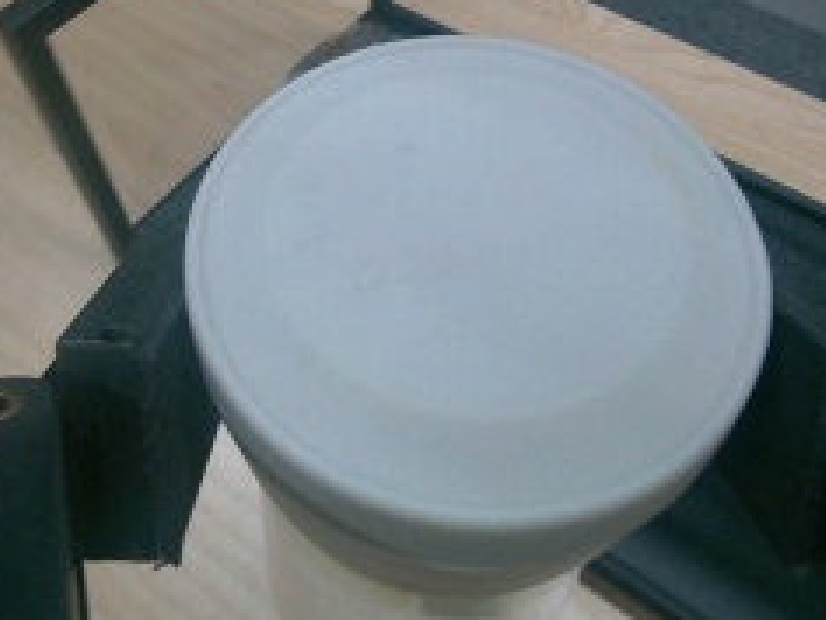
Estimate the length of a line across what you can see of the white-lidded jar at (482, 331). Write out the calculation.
True size ≈ 5.6 cm
Edges: (194, 331), (764, 331)
Apparent size = 764 - 194 = 570 px
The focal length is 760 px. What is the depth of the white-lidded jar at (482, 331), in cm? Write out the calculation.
Depth = focal length · true size / apparent size = 760 · 5.6 / 570 = 7.5 cm
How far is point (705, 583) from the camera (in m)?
0.274
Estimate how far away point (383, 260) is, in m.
0.078
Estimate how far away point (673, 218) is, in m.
0.082
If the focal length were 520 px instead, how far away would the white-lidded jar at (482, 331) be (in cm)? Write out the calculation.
Depth = focal length · true size / apparent size = 520 · 5.6 / 570 = 5.1 cm
